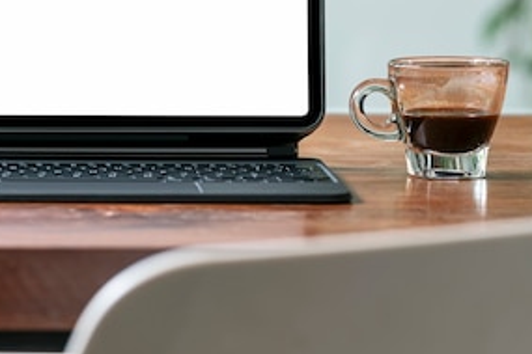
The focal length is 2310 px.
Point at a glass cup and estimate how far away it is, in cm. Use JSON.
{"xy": [437, 112], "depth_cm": 121.1}
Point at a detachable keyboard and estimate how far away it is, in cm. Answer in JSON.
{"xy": [96, 179], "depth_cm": 118.5}
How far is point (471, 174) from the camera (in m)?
1.22
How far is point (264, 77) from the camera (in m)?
1.25
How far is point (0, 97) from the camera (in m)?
1.26
